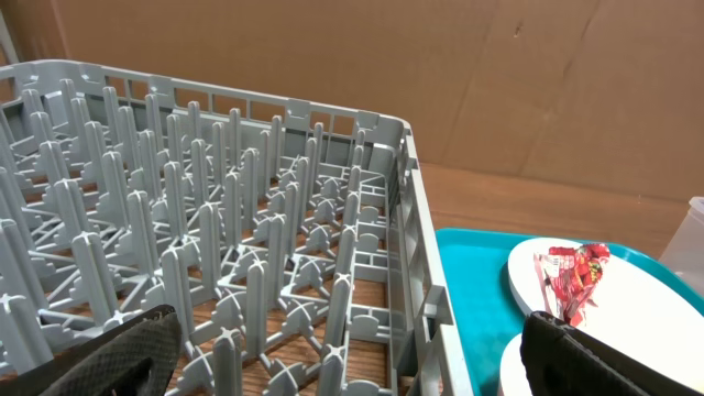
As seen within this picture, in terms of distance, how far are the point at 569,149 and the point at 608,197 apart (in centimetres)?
11.6

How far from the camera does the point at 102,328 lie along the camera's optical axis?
0.241 meters

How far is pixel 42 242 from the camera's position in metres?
0.302

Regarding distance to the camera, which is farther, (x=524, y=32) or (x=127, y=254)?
(x=524, y=32)

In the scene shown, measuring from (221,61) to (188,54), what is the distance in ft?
0.162

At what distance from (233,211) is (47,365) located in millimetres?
263

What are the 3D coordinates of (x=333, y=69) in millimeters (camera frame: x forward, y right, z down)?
(545, -29, -197)

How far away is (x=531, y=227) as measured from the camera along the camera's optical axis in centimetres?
49.1

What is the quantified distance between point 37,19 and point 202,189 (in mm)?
412

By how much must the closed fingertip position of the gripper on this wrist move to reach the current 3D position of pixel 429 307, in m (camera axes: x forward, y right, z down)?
(0.121, 0.047, 0.032)

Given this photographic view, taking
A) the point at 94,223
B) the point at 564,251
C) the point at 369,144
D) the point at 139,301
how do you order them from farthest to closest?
the point at 369,144, the point at 564,251, the point at 94,223, the point at 139,301

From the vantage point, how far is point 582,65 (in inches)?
21.17

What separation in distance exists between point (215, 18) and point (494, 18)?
1.306 ft

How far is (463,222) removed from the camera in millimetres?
474

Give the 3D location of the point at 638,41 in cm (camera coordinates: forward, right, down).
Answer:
(51.8, 41.9, -23.1)

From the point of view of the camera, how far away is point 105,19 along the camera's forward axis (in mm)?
512

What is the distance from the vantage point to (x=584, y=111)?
57.6 cm

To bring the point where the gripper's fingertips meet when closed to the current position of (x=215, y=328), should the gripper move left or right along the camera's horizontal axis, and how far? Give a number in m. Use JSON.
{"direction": "left", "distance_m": 0.102}

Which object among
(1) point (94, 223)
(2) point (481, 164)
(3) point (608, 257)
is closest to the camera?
(1) point (94, 223)

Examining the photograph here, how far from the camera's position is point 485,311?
1.104 ft

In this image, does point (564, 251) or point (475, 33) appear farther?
point (475, 33)

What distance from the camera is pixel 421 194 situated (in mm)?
305

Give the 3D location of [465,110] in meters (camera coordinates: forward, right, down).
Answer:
(0.576, 0.182, -0.143)

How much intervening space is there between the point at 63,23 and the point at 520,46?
67.2cm

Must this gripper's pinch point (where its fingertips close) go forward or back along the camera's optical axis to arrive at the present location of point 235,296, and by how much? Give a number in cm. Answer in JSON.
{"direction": "forward", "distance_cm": 17.0}

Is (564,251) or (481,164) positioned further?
(481,164)

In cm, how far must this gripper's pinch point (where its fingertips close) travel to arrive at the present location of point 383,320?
21.2
